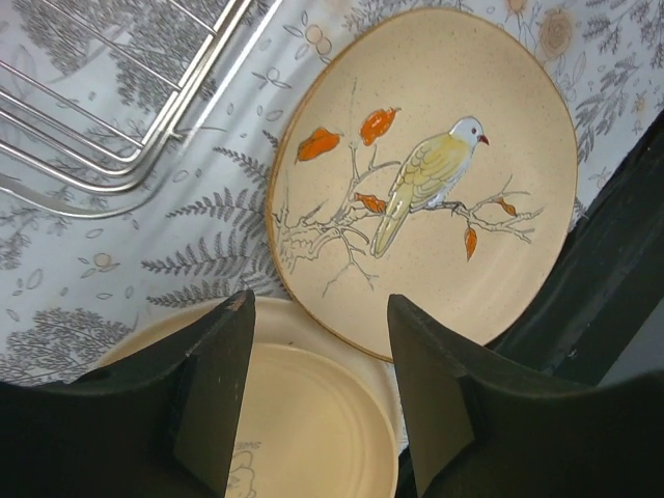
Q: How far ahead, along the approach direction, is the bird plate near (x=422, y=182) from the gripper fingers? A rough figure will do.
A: Around 11 cm.
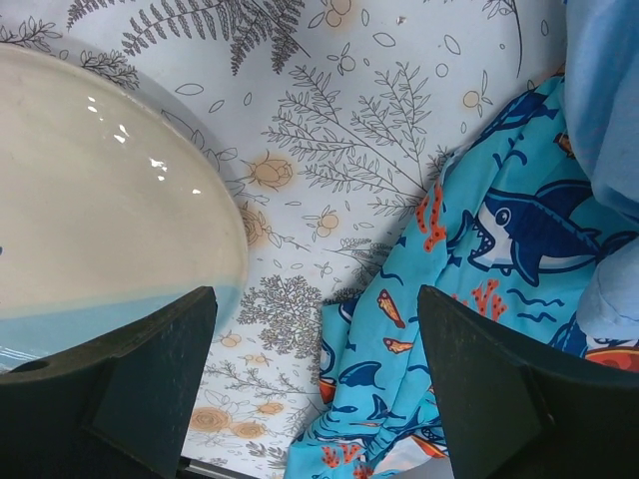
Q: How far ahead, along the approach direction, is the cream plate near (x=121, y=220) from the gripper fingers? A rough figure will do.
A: Around 6 cm.
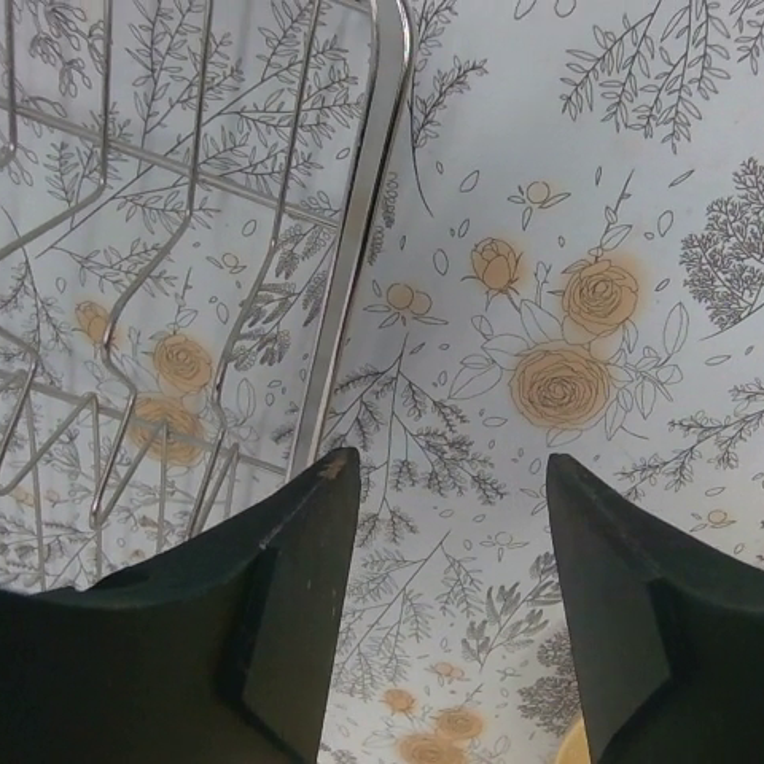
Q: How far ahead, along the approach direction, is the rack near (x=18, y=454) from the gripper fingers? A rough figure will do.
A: Around 9 cm.
